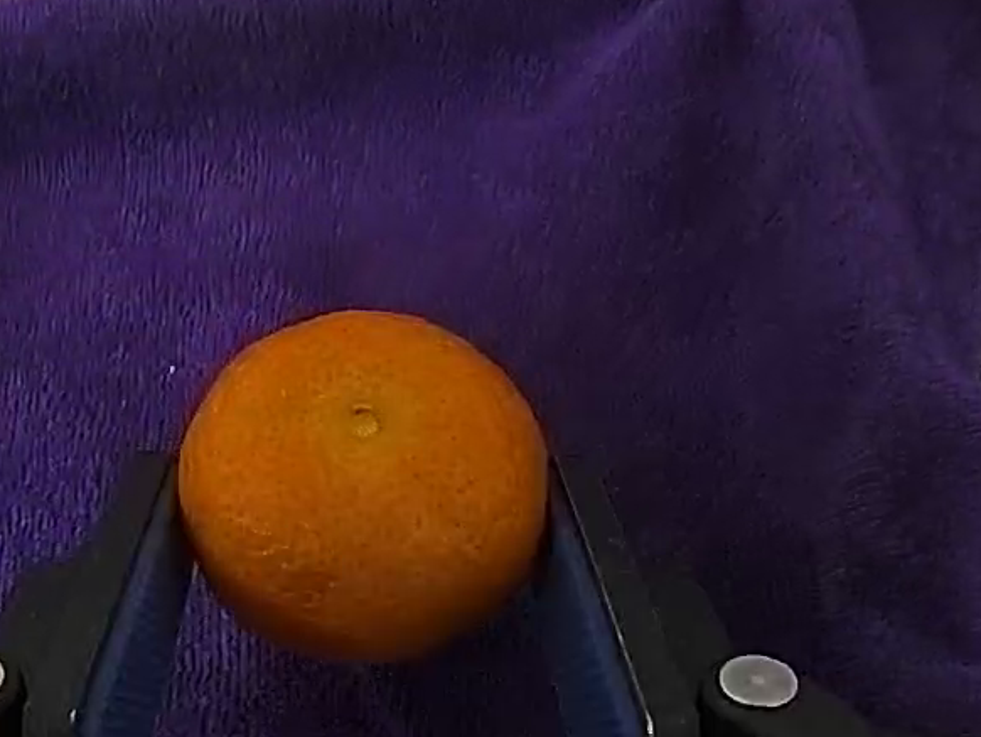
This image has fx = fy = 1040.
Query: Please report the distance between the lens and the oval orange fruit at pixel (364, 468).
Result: 10.0 cm
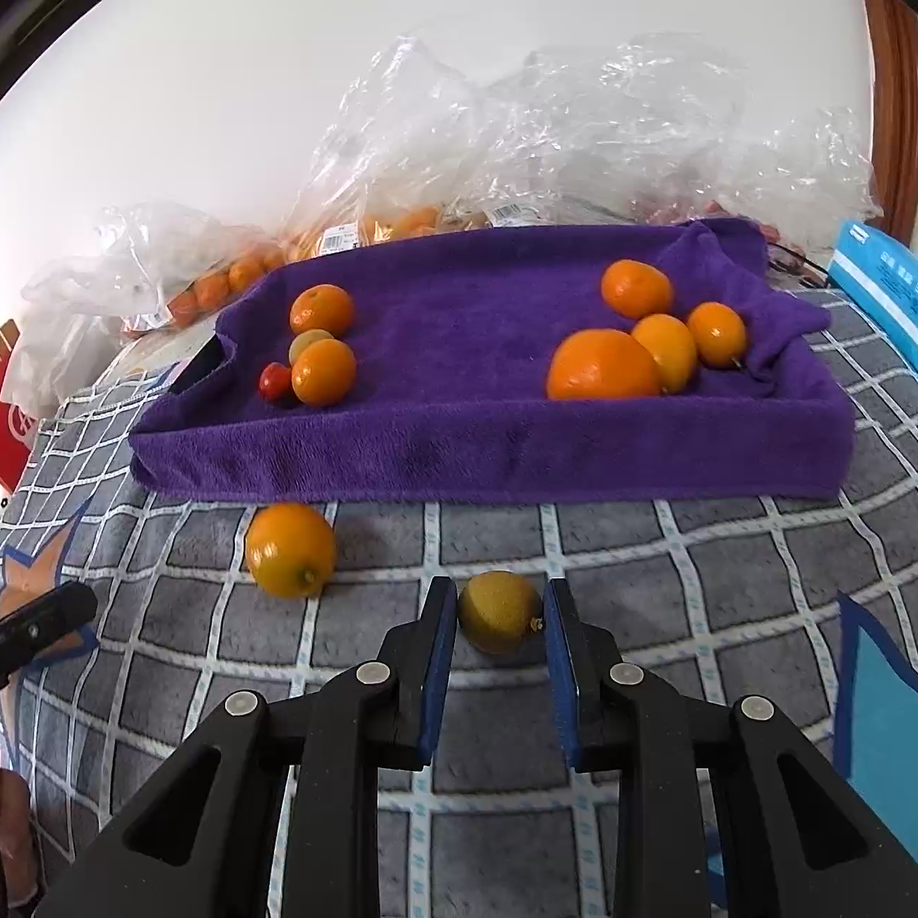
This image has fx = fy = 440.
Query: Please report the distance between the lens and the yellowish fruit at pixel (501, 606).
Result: 11.5 cm
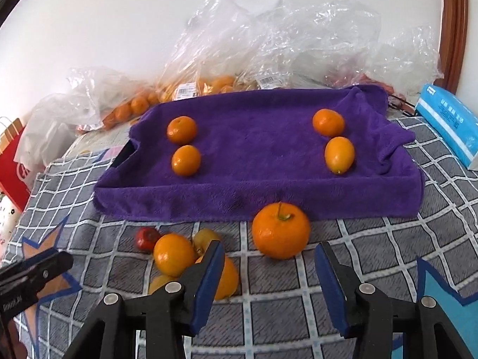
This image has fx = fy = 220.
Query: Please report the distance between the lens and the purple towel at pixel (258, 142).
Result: 26.0 cm
